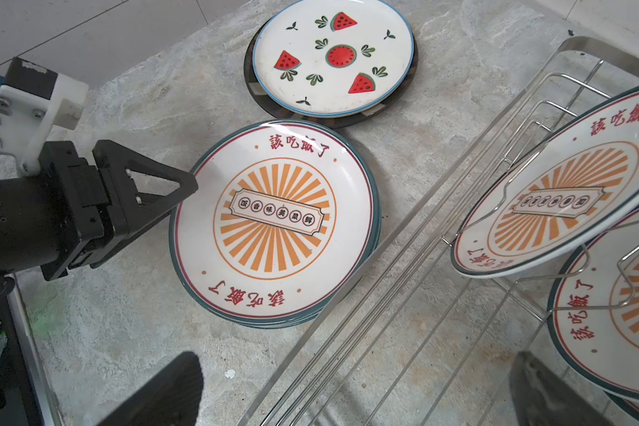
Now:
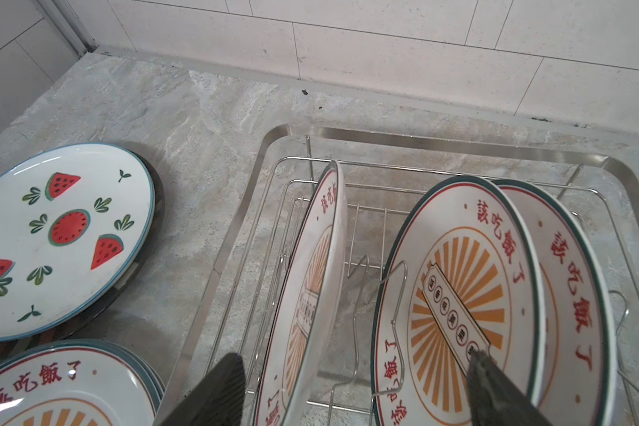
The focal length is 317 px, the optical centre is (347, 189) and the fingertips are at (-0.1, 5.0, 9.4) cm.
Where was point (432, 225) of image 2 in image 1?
out of view
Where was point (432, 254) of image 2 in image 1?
out of view
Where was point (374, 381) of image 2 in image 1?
[553, 302]
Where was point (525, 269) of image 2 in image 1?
out of view
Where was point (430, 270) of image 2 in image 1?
out of view
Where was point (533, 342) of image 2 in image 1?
out of view
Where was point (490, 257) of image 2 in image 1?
out of view
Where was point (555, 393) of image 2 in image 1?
out of view
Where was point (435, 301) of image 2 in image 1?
out of view
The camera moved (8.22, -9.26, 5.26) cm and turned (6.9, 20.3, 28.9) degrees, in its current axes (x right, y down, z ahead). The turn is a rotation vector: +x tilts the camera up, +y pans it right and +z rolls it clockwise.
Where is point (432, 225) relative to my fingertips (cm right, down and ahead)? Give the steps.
Same point in image 1: out of view, so can't triangulate
Depth ≈ 25.4 cm
Right of the camera ≈ 6.8 cm
Down from the camera ≈ 2.7 cm
From the fingertips = (right, down, depth) − fingertips = (6.8, 2.7, 25.4) − (-0.1, 5.0, 9.4) = (6.9, -2.3, 16.0) cm
Between the fingers? no
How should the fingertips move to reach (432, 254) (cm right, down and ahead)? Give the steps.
Same point in image 1: out of view, so can't triangulate
Depth ≈ 24.9 cm
Right of the camera ≈ 6.7 cm
Down from the camera ≈ 4.8 cm
From the fingertips = (right, down, depth) − fingertips = (6.7, 4.8, 24.9) − (-0.1, 5.0, 9.4) = (6.8, -0.2, 15.5) cm
Between the fingers? no
